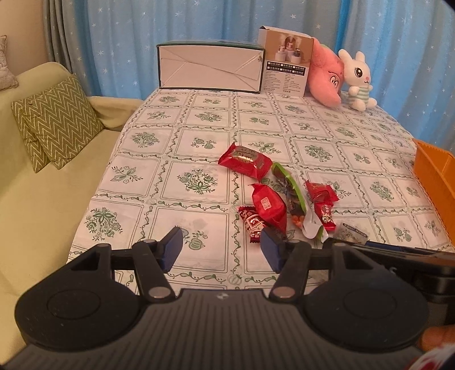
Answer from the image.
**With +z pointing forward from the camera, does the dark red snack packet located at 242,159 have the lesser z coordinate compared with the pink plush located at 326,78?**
yes

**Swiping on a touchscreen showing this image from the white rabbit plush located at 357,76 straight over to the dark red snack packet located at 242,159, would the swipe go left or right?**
left

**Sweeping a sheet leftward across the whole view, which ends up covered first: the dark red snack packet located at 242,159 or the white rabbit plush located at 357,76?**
the white rabbit plush

